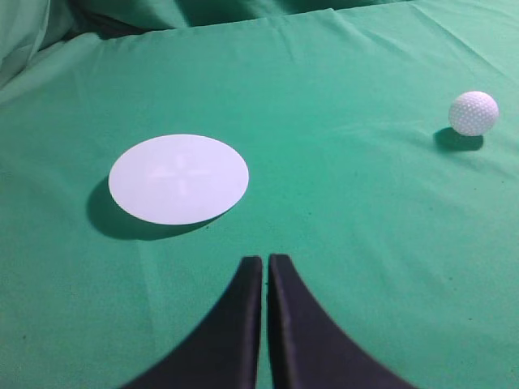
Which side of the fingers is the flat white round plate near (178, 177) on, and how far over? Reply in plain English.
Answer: 2.9 in to the left, approximately.
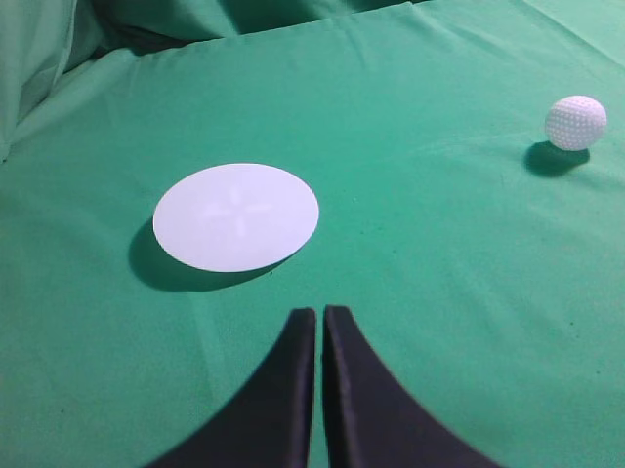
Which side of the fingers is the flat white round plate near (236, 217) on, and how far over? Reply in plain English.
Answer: 2.3 in to the left, approximately.
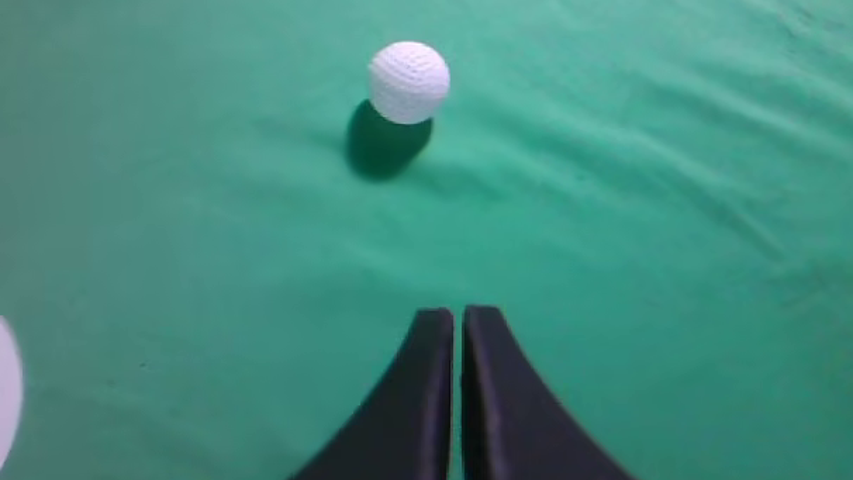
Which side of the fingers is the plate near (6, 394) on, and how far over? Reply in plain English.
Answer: 6.9 in to the left, approximately.
